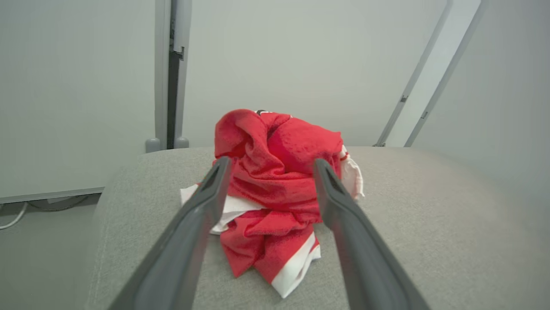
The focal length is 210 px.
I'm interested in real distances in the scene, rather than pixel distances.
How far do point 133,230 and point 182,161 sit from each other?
0.497 ft

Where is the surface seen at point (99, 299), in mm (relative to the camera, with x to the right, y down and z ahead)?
(-155, 129, 181)

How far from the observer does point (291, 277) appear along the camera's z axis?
0.574ft

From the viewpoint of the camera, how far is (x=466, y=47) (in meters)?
0.770

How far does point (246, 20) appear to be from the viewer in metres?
0.568

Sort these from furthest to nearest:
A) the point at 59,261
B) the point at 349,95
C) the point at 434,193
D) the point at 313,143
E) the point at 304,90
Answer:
the point at 349,95 → the point at 304,90 → the point at 59,261 → the point at 434,193 → the point at 313,143

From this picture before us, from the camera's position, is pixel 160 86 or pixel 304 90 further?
pixel 304 90

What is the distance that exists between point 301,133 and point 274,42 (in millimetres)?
552

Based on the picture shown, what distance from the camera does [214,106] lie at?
2.165 ft

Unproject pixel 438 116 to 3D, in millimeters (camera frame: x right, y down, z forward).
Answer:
(714, -164, 886)

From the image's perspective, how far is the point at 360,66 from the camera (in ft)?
2.726

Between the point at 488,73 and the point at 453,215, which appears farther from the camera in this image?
the point at 488,73

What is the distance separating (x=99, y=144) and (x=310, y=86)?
68.5 cm

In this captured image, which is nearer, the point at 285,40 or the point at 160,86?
the point at 160,86

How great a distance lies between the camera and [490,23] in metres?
0.706

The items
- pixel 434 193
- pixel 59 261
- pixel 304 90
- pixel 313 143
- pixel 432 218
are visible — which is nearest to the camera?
pixel 313 143

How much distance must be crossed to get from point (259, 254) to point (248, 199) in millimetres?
50

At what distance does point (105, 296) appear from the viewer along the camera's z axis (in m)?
0.181

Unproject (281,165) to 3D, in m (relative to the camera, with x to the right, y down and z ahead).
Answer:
(0.007, 0.010, 0.179)

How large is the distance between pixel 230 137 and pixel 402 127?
3.448 ft

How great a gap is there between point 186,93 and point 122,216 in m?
0.429

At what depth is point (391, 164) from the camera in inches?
19.89

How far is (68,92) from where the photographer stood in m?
0.469
